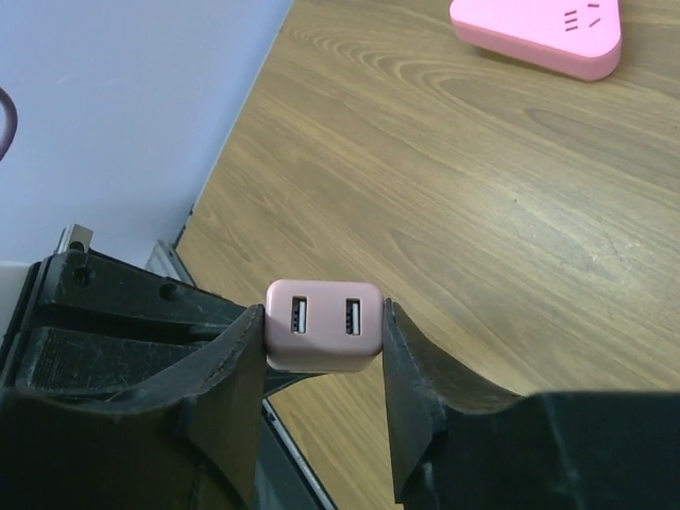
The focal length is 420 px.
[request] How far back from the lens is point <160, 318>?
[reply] 19.2cm
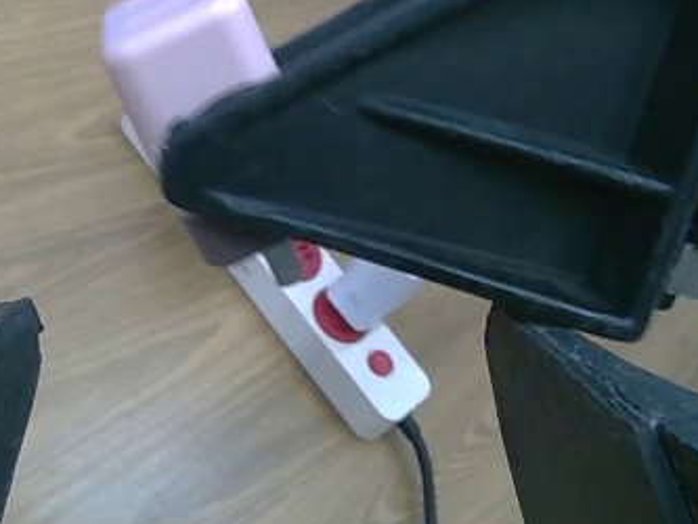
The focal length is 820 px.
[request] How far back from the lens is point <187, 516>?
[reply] 39.7cm
